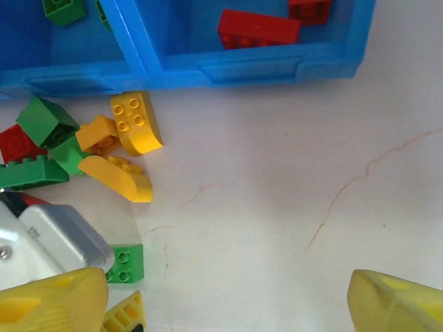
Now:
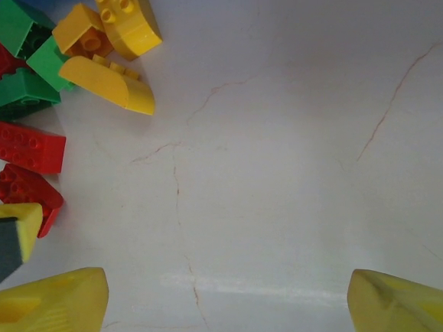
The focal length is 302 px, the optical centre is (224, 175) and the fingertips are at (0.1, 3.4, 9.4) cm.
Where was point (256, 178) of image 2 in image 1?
[231, 260]
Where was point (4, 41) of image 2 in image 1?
[29, 132]
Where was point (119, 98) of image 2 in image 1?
[129, 194]
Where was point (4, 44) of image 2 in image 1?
[29, 135]
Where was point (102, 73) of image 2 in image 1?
[116, 173]
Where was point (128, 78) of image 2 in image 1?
[135, 175]
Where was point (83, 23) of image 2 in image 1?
[103, 131]
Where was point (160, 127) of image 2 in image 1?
[155, 212]
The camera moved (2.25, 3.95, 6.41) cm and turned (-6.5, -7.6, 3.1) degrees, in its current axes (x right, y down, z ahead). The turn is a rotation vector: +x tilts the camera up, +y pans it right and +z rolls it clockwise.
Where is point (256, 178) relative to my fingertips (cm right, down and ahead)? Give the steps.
Same point in image 1: (231, 260)
Lens distortion: small
Corrected for the turn = (231, 260) rotated by (6.5, 7.6, -3.1) degrees = (274, 223)
Parallax in y = 223 − 178 = 45 px
Pixels from centre = 223 − 175 = 48 px
Depth = (focal length × move down − pixels from centre × move ahead) / parallax = (302 × 3.95 − 48 × 6.41) / 45 = (1192.9 − 307.68) / 45 = 885.22 / 45 = 19.7 cm
Right of the camera = (x − centre x) × depth / focal length = (256 − 224) × 19.7 / 302 = 2.1 cm
Down from the camera = (y − centre y) × depth / focal length = (178 − 175) × 19.7 / 302 = 0.2 cm
From the fingertips = (right, down, depth) − fingertips = (2.1, 0.2, 19.7) − (0.1, 3.4, 9.4) = (2.0, -3.2, 10.3) cm
Between the fingers? no
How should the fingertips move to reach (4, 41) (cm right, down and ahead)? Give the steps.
Same point in image 1: (29, 132)
Lens distortion: small
Corrected for the turn = (29, 132) rotated by (6.5, 7.6, -3.1) degrees = (76, 110)
Parallax in x = 76 − 4 = 72 px
Pixels from centre = 76 − 224 = -148 px
Depth = (focal length × move right − pixels from centre × move ahead) / parallax = (302 × 2.25 − (-148) × 6.41) / 72 = (679.5 − (-948.68)) / 72 = 1628.18 / 72 = 22.6 cm
Right of the camera ≈ -16.6 cm
Down from the camera ≈ -10.2 cm
From the fingertips = (right, down, depth) − fingertips = (-16.6, -10.2, 22.6) − (0.1, 3.4, 9.4) = (-16.7, -13.6, 13.2) cm
Between the fingers? no
